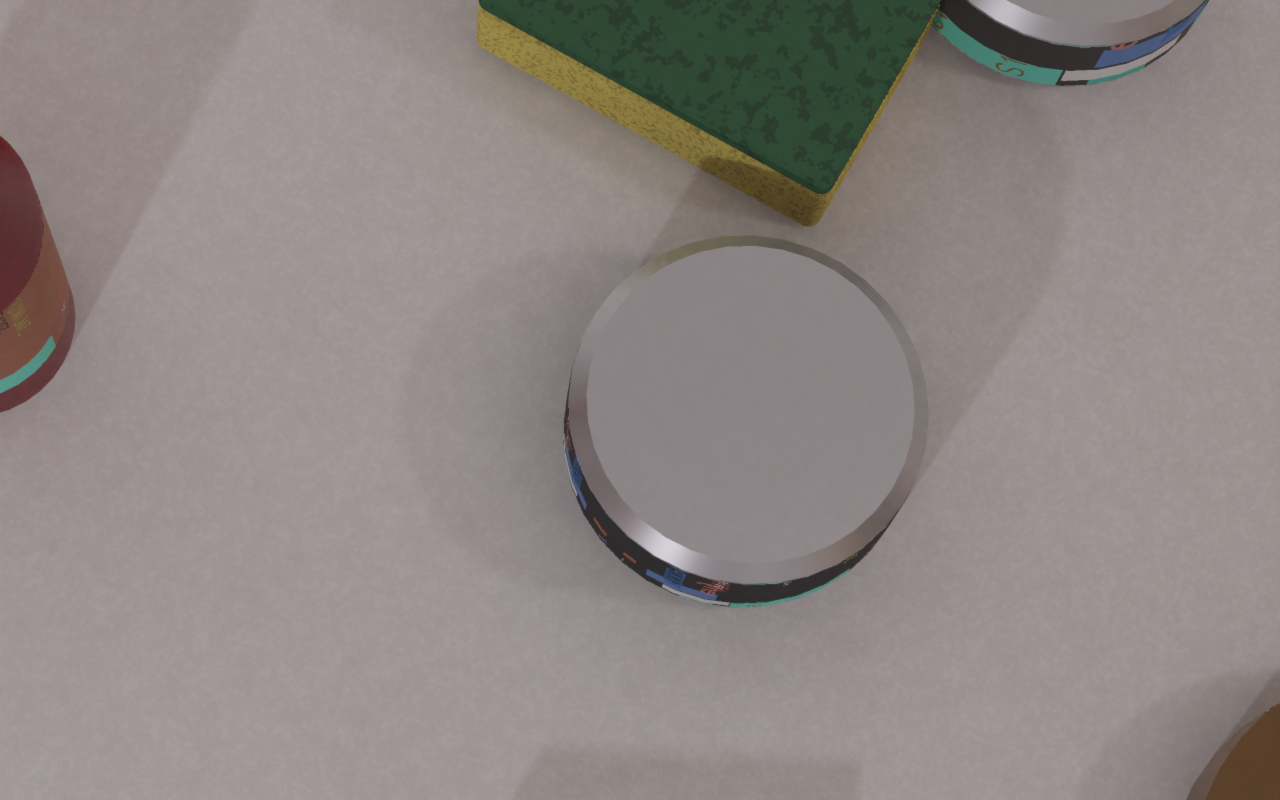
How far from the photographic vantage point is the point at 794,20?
0.72 meters

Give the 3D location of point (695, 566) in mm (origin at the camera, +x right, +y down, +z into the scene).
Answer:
(13, 38, 682)

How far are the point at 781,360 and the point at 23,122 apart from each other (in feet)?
0.65

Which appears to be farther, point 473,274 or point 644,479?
point 473,274

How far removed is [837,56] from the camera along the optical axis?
2.366ft

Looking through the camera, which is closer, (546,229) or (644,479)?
(644,479)

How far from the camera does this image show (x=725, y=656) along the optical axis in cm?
71.0

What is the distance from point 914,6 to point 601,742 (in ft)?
0.64

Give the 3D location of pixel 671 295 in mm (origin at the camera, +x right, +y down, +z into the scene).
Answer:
(7, -25, 697)

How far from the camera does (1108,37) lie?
72.6cm

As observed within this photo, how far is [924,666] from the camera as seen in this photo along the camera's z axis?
71.2 cm

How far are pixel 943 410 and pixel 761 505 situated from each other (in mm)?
69

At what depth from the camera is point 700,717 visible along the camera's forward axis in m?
0.70

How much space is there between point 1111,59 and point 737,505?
154mm

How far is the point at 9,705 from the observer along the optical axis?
2.277ft

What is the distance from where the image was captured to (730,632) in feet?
2.33
